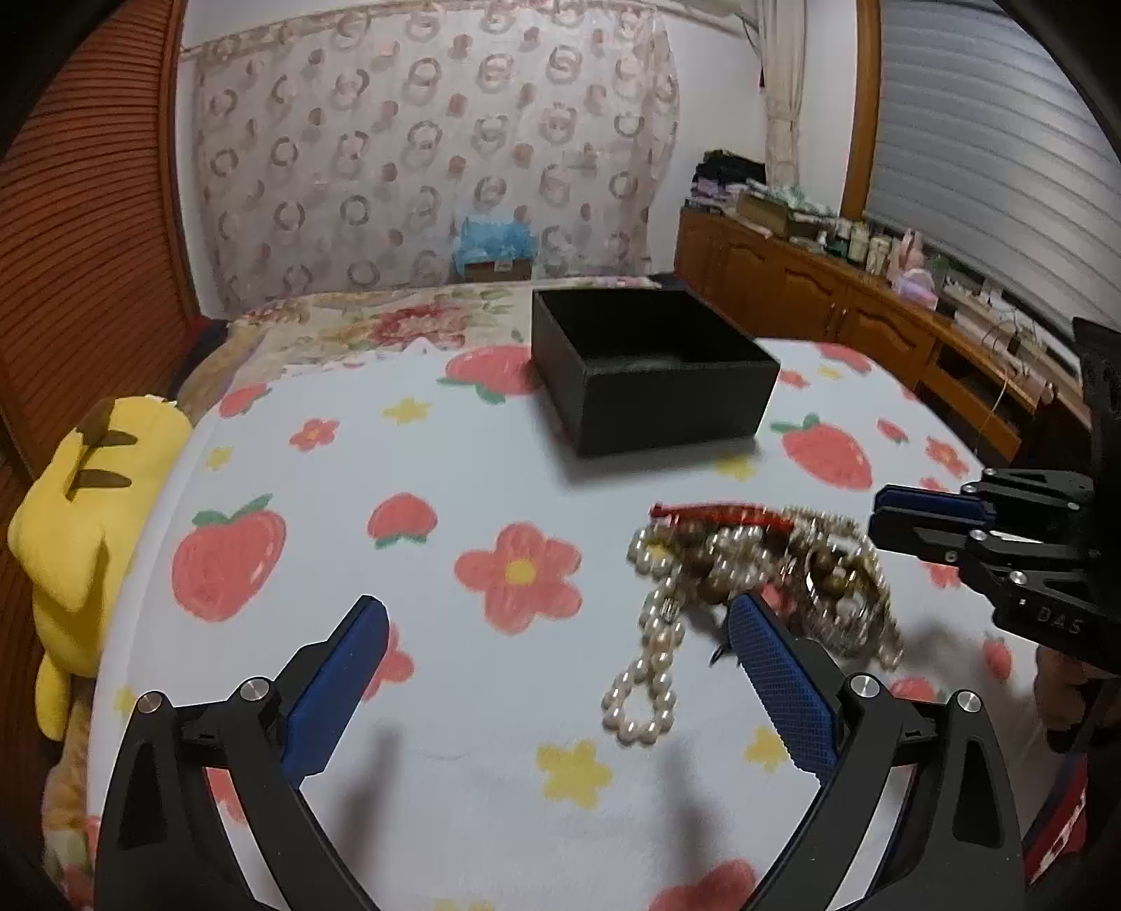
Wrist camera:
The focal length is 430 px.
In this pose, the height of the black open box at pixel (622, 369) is 2.2 in.
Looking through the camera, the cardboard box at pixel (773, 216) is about 53.3 in away.
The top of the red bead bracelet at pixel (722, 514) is 0.9 in above the tabletop.
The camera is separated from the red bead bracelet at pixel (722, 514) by 7.4 in.
